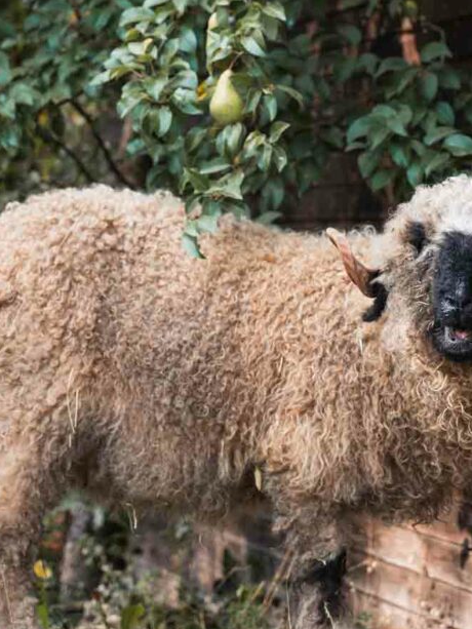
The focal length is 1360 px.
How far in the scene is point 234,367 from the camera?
479cm

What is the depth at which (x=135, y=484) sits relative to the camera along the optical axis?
4.95m

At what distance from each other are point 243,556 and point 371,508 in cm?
255

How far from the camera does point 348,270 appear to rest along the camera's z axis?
4460 mm

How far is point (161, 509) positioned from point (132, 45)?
1.72 m

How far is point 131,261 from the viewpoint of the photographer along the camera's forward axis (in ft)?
16.2

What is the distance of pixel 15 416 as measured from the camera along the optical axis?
486 centimetres

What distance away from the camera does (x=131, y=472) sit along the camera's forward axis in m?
4.94

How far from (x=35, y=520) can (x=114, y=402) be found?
50 centimetres

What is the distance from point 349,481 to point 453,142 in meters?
1.32

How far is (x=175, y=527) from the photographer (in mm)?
6773

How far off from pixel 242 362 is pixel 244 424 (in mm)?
222

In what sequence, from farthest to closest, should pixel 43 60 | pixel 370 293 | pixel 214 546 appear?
pixel 214 546 → pixel 43 60 → pixel 370 293

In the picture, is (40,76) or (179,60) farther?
(40,76)

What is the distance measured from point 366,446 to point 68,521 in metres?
2.63

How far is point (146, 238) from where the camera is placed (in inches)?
196

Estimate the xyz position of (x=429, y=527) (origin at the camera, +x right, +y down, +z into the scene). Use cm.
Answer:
(84, 92, 588)

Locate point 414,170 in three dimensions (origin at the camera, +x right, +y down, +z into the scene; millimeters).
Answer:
(663, -535, 5021)

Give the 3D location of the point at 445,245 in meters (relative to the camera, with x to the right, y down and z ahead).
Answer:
(0.65, -0.21, 4.19)

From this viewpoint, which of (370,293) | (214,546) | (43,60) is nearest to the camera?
(370,293)

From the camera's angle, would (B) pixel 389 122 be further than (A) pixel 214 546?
No

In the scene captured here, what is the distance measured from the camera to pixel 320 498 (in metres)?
4.65
